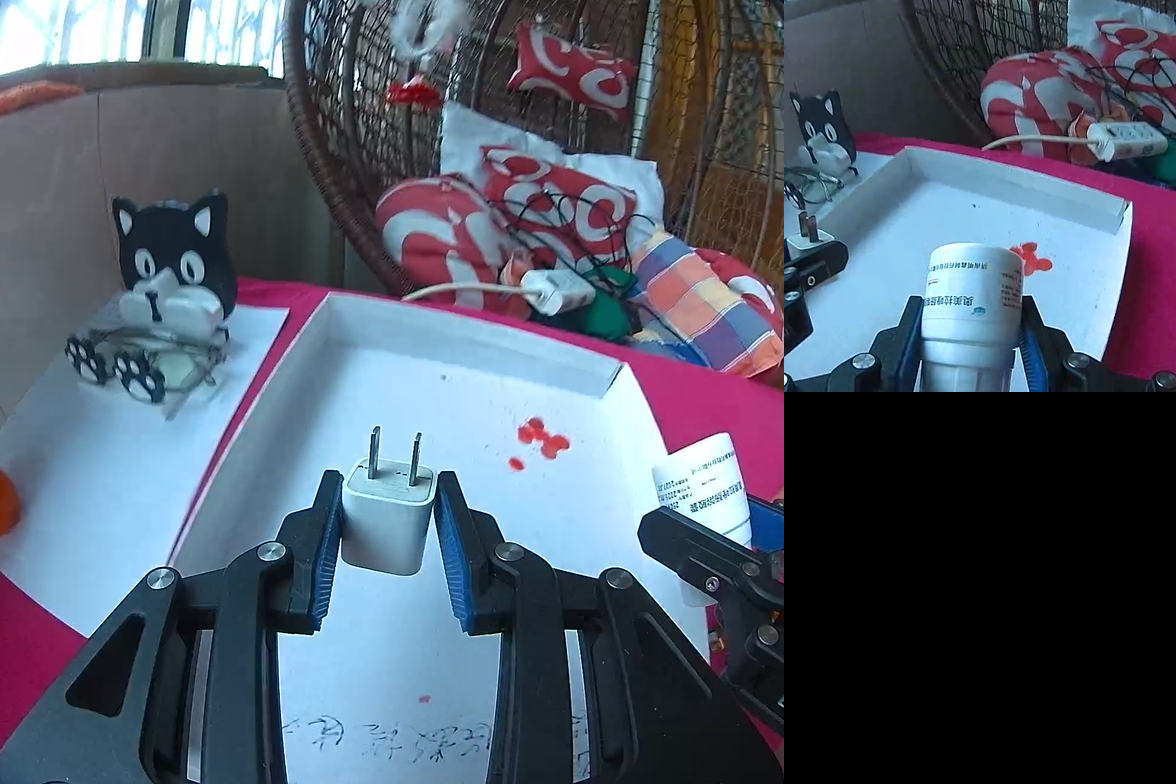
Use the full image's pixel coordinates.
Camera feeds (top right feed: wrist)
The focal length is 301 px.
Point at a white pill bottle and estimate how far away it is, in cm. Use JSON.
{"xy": [971, 325], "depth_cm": 8.8}
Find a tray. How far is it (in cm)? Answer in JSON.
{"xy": [1013, 193], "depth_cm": 30.0}
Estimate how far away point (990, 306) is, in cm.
9.2
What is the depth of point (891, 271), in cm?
25.8
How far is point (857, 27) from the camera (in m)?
0.467
